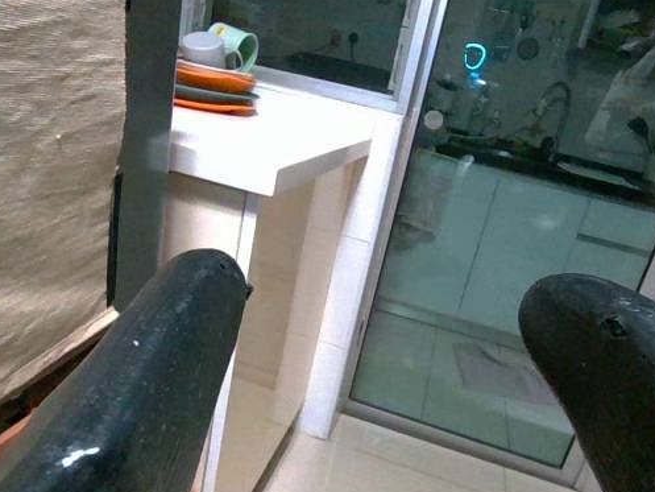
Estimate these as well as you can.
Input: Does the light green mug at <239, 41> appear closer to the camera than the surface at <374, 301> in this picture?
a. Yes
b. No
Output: a.
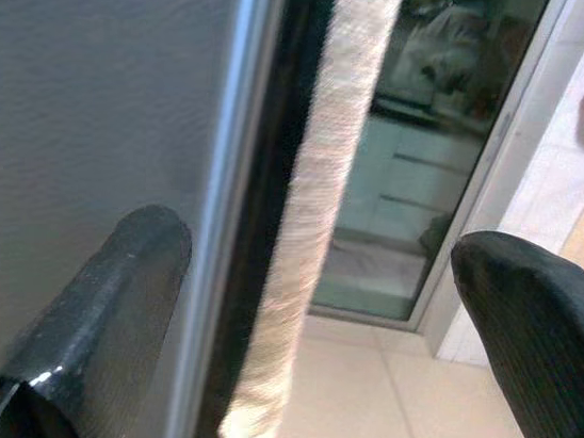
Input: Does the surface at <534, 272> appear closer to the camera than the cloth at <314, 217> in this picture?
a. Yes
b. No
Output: a.
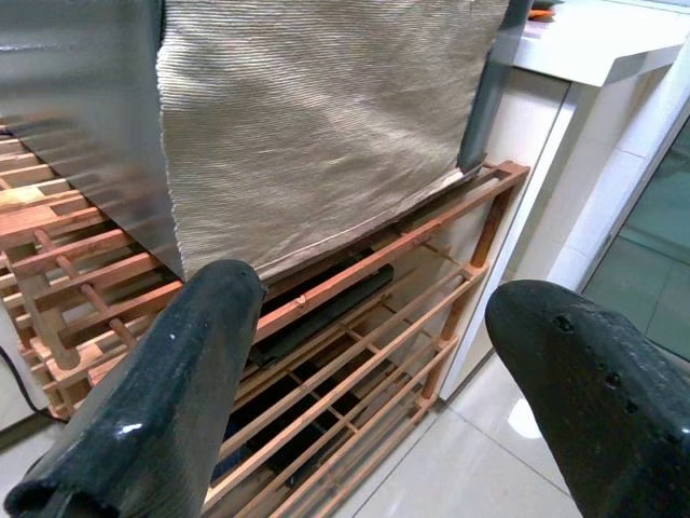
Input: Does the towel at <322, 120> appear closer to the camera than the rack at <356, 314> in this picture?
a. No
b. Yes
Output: b.
